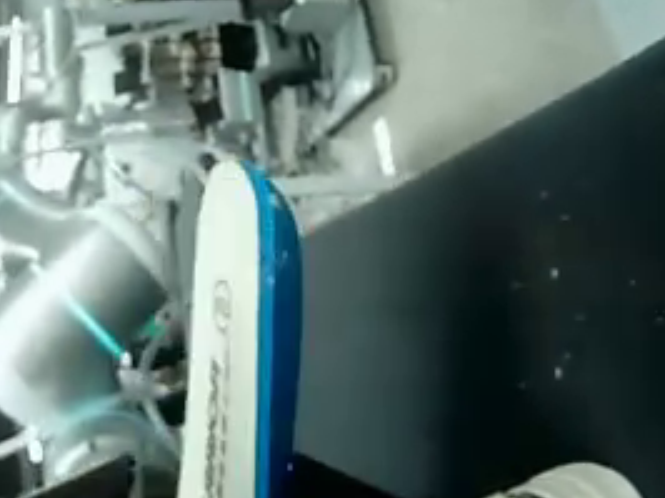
distance from camera to pixel (73, 116)?
about 164.5cm
What's the distance to pixel (543, 286) from the camera position?
about 22.3cm
Would you say pixel (466, 221) sits under 70cm away from the camera?
yes
How far away from the viewer does pixel (618, 279) sit?
about 18.1cm
please estimate depth for pixel (481, 361)
about 27.0cm
Report the depth value at pixel (181, 71).
about 369.3cm
Say the depth of pixel (441, 136).
about 155.0cm
